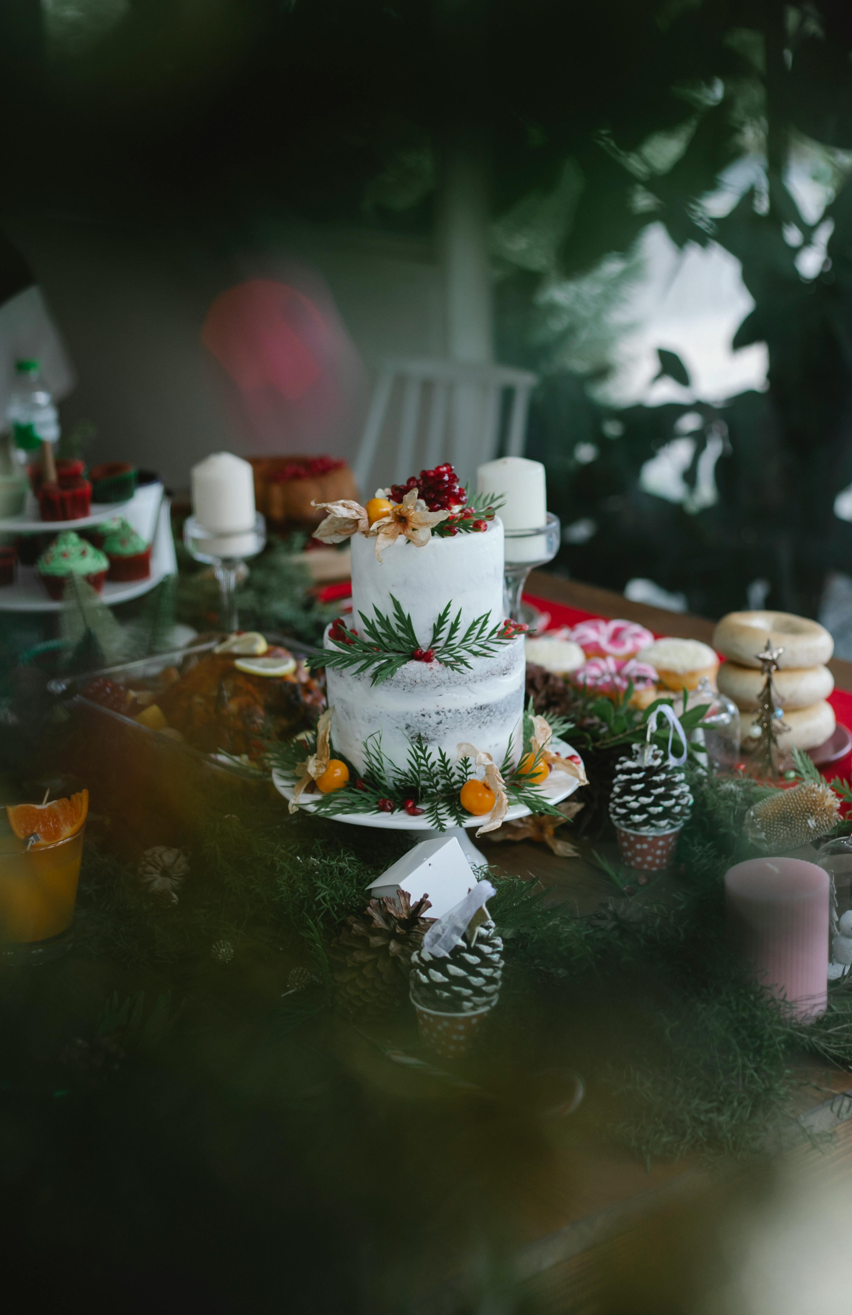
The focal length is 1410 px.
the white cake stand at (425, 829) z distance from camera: 41 inches
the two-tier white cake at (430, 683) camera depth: 41 inches
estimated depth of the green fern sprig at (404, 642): 41 inches
